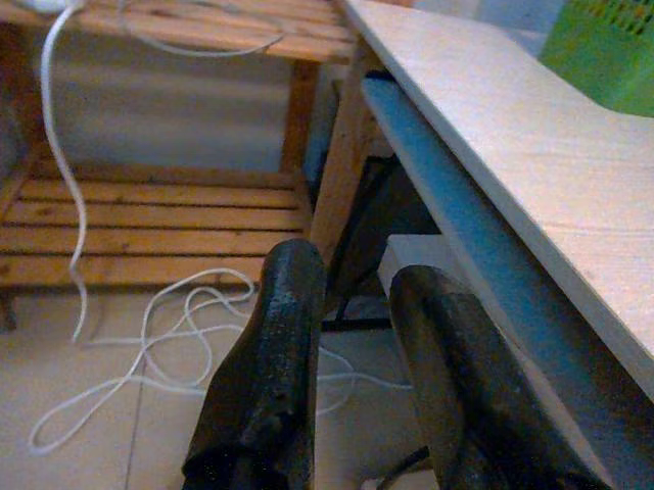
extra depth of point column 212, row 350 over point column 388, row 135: 45.3 cm
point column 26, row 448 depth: 70.4 cm
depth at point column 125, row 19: 52.8 cm
